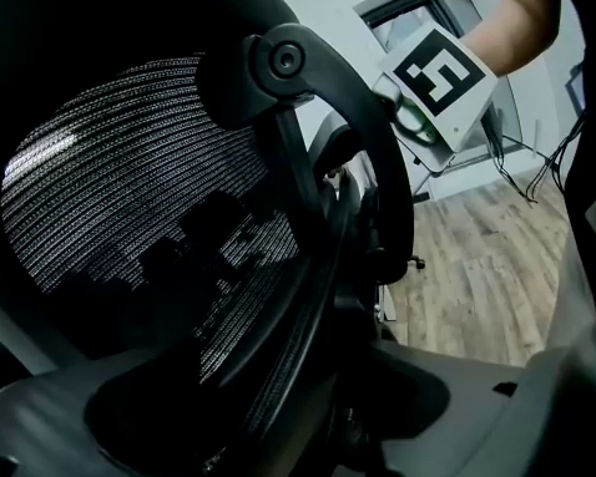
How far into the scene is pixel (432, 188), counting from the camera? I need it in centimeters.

169.2 cm

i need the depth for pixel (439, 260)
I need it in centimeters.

120.4 cm

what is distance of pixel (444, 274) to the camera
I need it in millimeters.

1110 mm

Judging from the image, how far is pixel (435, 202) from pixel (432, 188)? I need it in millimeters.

147 mm

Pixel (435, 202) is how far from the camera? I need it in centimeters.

165.8 cm

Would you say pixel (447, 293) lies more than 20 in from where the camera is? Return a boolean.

true

